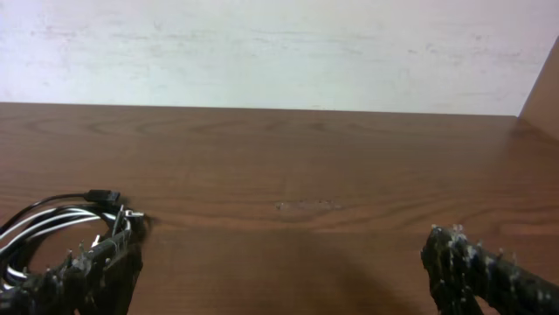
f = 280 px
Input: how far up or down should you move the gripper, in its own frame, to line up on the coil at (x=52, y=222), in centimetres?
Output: 12.4 cm down
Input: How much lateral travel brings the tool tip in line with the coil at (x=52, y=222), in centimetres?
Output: 24.8 cm left
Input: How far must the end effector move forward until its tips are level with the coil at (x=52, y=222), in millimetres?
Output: ~177 mm
